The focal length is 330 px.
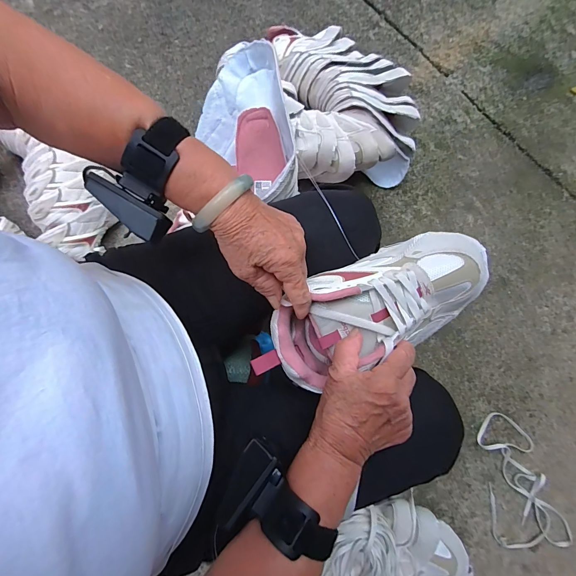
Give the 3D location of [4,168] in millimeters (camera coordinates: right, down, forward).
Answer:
(-772, -326, 901)

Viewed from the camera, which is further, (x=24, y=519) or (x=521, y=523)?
(x=521, y=523)

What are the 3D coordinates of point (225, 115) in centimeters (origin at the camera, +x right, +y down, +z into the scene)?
(-8.6, -23.7, 45.5)

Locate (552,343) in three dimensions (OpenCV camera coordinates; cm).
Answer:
(63.8, 13.4, 80.0)

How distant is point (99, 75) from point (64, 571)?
0.985ft

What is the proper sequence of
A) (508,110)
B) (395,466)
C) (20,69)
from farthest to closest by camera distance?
(508,110) → (395,466) → (20,69)

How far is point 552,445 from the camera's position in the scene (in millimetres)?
749

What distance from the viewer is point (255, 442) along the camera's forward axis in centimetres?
28.3

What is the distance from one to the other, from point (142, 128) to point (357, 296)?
0.231m

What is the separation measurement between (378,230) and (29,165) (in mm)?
814

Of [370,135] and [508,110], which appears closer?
[370,135]

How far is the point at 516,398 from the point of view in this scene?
2.527 ft

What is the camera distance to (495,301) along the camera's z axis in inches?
32.34

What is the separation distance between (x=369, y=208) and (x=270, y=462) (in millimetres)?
286

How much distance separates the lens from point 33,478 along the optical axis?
0.557 ft

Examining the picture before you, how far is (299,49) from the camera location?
0.823 m

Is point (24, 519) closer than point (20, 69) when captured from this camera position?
Yes

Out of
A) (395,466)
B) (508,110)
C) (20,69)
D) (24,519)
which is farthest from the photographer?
(508,110)

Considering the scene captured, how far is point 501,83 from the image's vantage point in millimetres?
963

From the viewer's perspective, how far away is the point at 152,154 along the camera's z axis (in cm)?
24.8

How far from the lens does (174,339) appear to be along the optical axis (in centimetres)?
31.5

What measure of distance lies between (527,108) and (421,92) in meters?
0.305

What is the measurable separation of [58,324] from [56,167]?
0.751 meters
